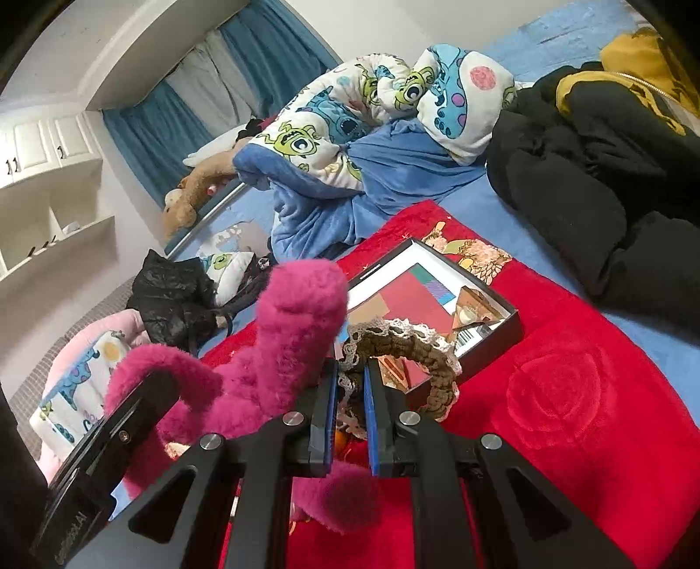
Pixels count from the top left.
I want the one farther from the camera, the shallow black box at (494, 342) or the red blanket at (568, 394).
shallow black box
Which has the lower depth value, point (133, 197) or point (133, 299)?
point (133, 299)
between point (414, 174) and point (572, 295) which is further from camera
point (414, 174)
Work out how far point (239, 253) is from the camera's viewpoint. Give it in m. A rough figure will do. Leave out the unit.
1.35
